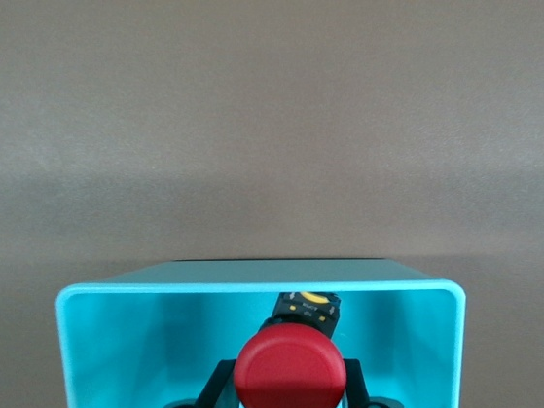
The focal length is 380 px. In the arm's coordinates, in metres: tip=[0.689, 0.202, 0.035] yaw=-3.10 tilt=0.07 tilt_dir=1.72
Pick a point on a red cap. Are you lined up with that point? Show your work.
Red cap: pixel (289, 369)
Spot straight below the gripper: (289, 380)
Offset right in the picture ~ 0.002 m
Offset up in the picture ~ 0.021 m
Picture right, in the arm's axes = (cos(yaw), sin(yaw)) = (cos(-3.10), sin(-3.10)) = (-0.999, -0.042)
Picture up, in the arm's axes = (-sin(yaw), cos(yaw)) = (0.042, -0.999)
Move = offset right * picture right + offset up * picture up = 0.002 * (-0.999, -0.042) + 0.021 * (0.042, -0.999) = (-0.001, -0.021) m
New position = tip + move = (0.689, 0.202) + (-0.001, -0.021) = (0.688, 0.181) m
Length of the move = sqrt((-0.001)**2 + (-0.021)**2) = 0.021 m
Lined up (within 0.02 m)? 0.021 >= 0.02, so no
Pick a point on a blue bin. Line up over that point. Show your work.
Blue bin: pixel (147, 333)
Spot straight below the gripper: (289, 380)
Offset right in the picture ~ -0.074 m
Offset up in the picture ~ 0.011 m
Picture right, in the arm's axes = (cos(yaw), sin(yaw)) = (cos(-3.10), sin(-3.10)) = (-0.999, -0.042)
Picture up, in the arm's axes = (-sin(yaw), cos(yaw)) = (0.042, -0.999)
Move = offset right * picture right + offset up * picture up = -0.074 * (-0.999, -0.042) + 0.011 * (0.042, -0.999) = (0.074, -0.008) m
New position = tip + move = (0.689, 0.202) + (0.074, -0.008) = (0.763, 0.194) m
Length of the move = sqrt(0.074**2 + (-0.008)**2) = 0.074 m
Lined up to begin with (within 0.02 m)? 0.074 >= 0.02, so no
